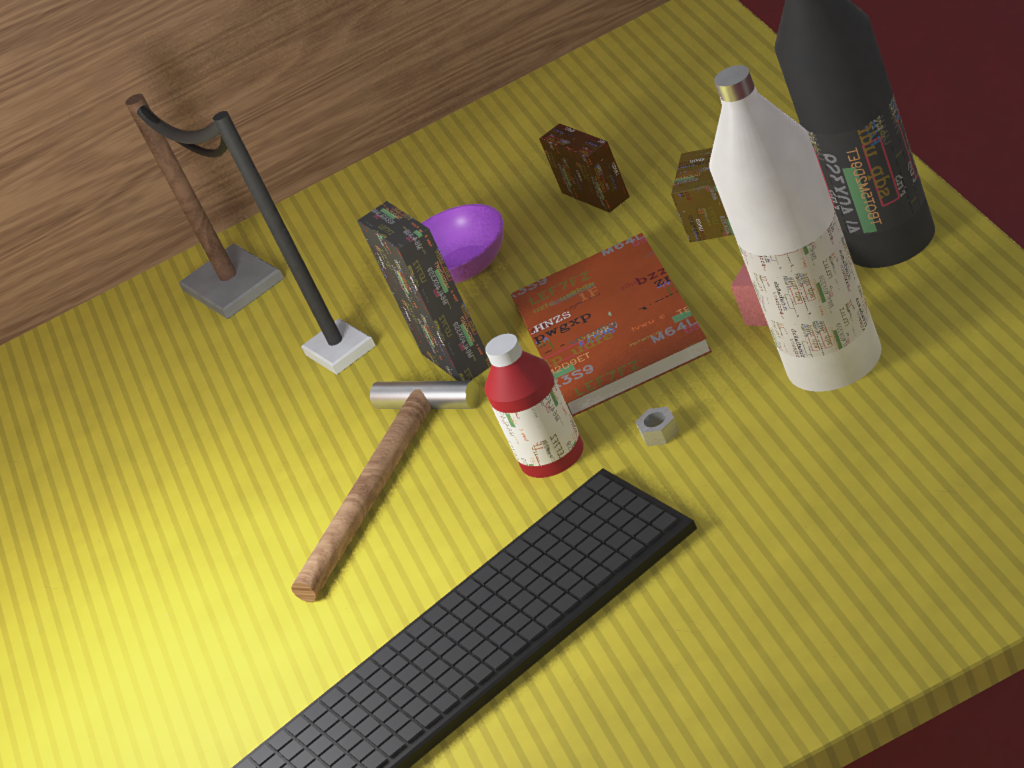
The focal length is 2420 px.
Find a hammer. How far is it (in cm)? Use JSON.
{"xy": [380, 467], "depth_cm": 226.6}
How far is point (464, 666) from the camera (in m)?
2.015
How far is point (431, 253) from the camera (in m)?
2.283
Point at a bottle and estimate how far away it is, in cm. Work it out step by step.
Location: (790, 239)
Edge pixels: (738, 243), (834, 210)
Apparent size = sqrt((834 - 738)^2 + (243 - 210)^2) = 102 px
Actual size: about 8.7 cm
Distance from the camera = focal length * actual size / apparent size = 2420 * 8.7 / 102 = 206.4 cm
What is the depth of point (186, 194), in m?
2.581
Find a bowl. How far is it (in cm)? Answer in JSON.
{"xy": [467, 238], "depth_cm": 254.8}
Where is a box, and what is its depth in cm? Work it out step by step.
Location: (584, 167)
Edge pixels: (567, 126), (602, 209)
Apparent size = sqrt((602 - 567)^2 + (209 - 126)^2) = 90 px
Actual size: about 9.4 cm
Distance from the camera = focal length * actual size / apparent size = 2420 * 9.4 / 90 = 252.8 cm
